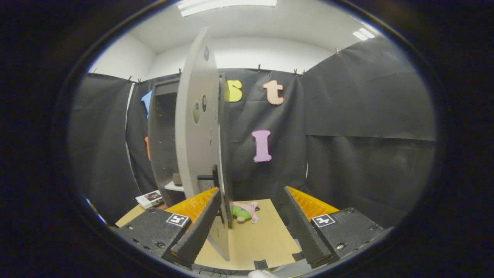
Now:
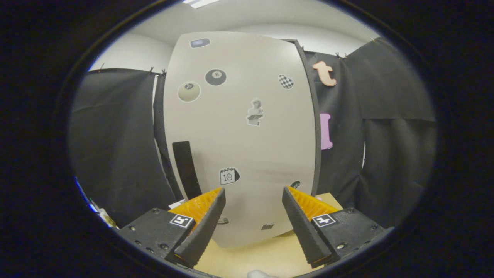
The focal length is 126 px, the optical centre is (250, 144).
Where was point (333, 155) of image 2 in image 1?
[274, 166]
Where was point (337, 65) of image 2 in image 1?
[290, 83]
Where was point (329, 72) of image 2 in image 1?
[279, 90]
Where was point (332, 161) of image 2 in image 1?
[273, 171]
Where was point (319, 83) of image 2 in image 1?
[265, 102]
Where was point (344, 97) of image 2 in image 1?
[289, 114]
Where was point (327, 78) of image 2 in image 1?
[274, 97]
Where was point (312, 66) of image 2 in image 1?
[262, 85]
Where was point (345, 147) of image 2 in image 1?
[287, 160]
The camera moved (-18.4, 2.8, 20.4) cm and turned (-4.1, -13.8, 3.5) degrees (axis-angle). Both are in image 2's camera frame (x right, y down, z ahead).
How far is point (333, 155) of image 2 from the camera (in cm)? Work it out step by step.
Match in image 1: (274, 166)
Lens distortion: too large to triangulate
Depth by eye ≈ 83.9 cm
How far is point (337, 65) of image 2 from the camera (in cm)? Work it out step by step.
Match in image 1: (290, 83)
Lens distortion: too large to triangulate
Depth by eye ≈ 72.0 cm
